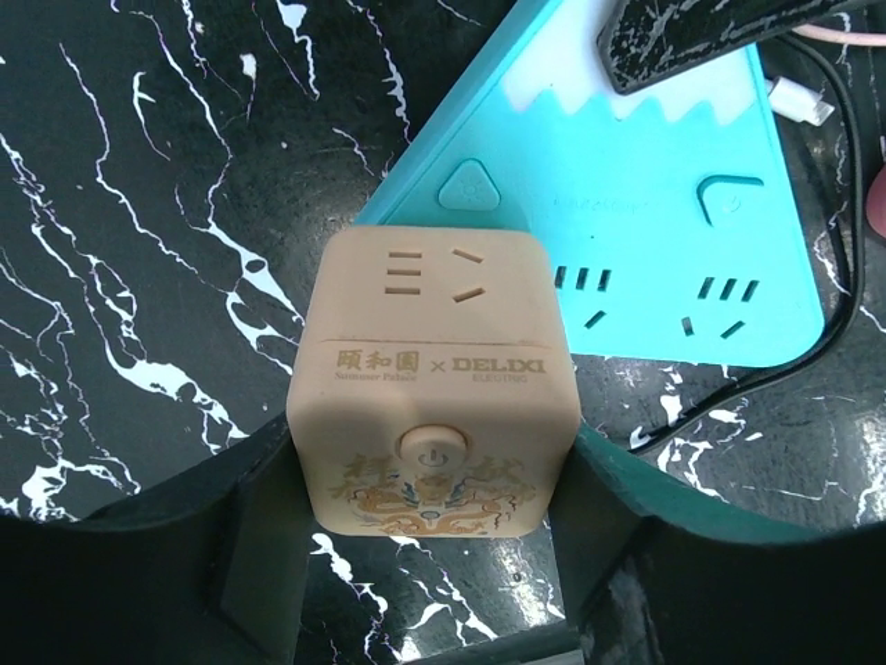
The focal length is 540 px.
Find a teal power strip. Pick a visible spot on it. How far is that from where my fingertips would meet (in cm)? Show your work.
Where the fingertips would meet: pixel (438, 407), depth ~ 14.9 cm
Teal power strip: pixel (654, 194), depth ~ 13.8 cm
Ahead = object depth - fingertip depth = 13.8 - 14.9 = -1.1 cm
Right of the fingertips ~ 5.6 cm
Down from the fingertips ~ -5.6 cm
Total distance = sqrt(ahead**2 + right**2 + down**2) = sqrt((-1.1)**2 + 5.6**2 + (-5.6)**2) = 8.0 cm
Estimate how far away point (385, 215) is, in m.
0.14
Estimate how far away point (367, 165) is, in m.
0.18
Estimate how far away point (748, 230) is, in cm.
13.9
